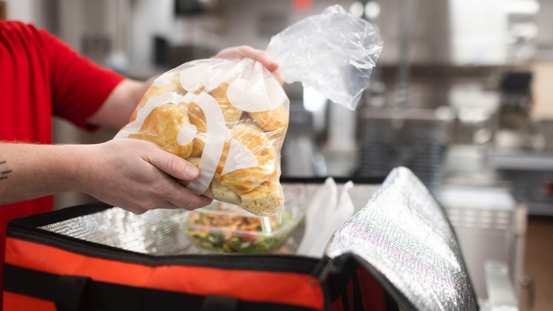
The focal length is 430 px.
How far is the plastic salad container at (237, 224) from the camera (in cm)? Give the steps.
Opposite edges: (186, 221), (299, 223)
Physical size: about 22.8 cm
Size in pixels = sqrt((299 - 186)^2 + (223 - 221)^2) = 113 px
Depth = focal length * physical size / size in pixels = 430 * 22.8 / 113 = 86.8 cm
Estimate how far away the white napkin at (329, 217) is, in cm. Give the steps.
Opposite edges: (331, 177), (310, 257)
Physical size: about 16.1 cm
Size in pixels = sqrt((331 - 310)^2 + (257 - 177)^2) = 83 px
Depth = focal length * physical size / size in pixels = 430 * 16.1 / 83 = 83.4 cm
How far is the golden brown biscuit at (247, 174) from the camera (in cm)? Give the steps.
Opposite edges: (246, 123), (246, 192)
Physical size: about 8.9 cm
Size in pixels = 192 - 123 = 69 px
Depth = focal length * physical size / size in pixels = 430 * 8.9 / 69 = 55.5 cm
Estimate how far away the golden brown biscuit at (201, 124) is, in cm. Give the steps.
Opposite edges: (190, 156), (239, 110)
Physical size: about 9.1 cm
Size in pixels = sqrt((239 - 190)^2 + (156 - 110)^2) = 67 px
Depth = focal length * physical size / size in pixels = 430 * 9.1 / 67 = 58.4 cm
